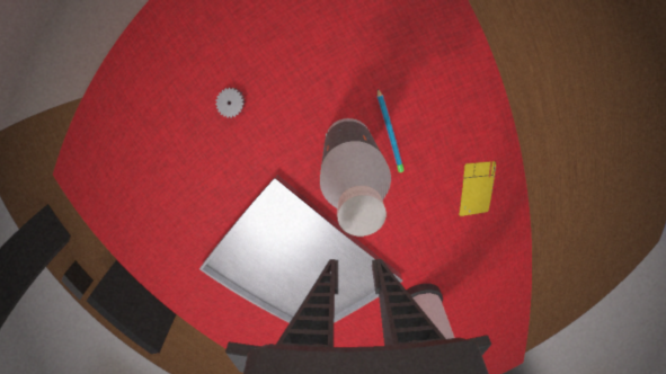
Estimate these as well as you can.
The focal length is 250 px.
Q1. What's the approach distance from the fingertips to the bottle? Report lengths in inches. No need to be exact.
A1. ~2 in.

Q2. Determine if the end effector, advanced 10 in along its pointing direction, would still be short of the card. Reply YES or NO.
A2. NO.

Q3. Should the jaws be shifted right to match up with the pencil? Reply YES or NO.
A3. YES.

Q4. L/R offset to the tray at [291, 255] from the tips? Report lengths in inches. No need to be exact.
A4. Left 3 in.

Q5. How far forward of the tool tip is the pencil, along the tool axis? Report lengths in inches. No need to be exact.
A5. ~7 in.

